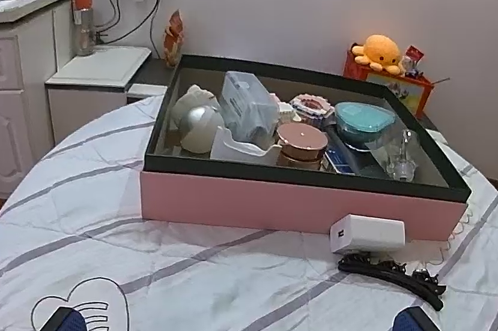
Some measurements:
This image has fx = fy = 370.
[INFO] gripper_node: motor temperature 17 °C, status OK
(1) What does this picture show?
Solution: It shows an open pink box full of small items on a striped white cloth, with a white charger and a black hair clip lying in front of it.
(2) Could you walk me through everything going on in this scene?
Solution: An open pink box with a dark rim sits on a white cloth with grey stripes, holding an assortment of small containers and other items. A white charger and a black hair clip lie in front of it. Behind it are a white cabinet, a pale wall and an orange plush toy resting on a red box.
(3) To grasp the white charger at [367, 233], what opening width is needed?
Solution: 27 mm
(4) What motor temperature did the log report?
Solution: The log reported a motor temperature of 17 °C.
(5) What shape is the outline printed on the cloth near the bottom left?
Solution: It is a heart shape.
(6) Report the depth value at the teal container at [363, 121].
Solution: 371 mm
